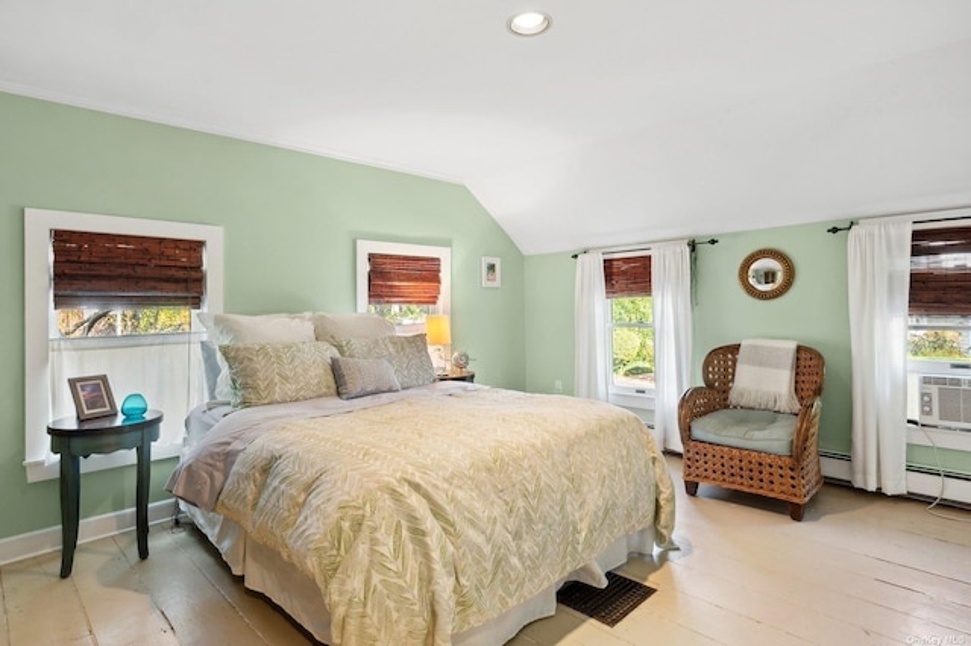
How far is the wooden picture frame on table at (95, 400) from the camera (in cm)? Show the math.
Edge pixels: (87, 376), (98, 418)
Real size ~ 23.9 cm
Apparent size = sqrt((98 - 87)**2 + (418 - 376)**2) = 43 px
Focal length ~ 530 px
Depth = focal length * real size / apparent size = 530 * 23.9 / 43 = 294.6 cm
